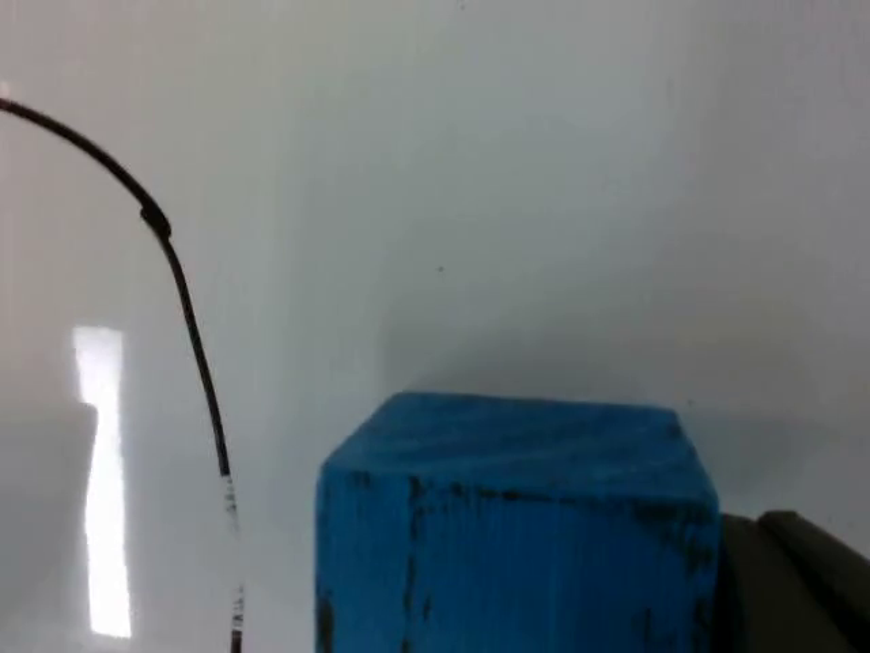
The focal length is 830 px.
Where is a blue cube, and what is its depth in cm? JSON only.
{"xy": [517, 531], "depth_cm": 10.9}
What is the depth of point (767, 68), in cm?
13.9
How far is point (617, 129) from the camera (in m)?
0.145
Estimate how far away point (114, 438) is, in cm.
17.1
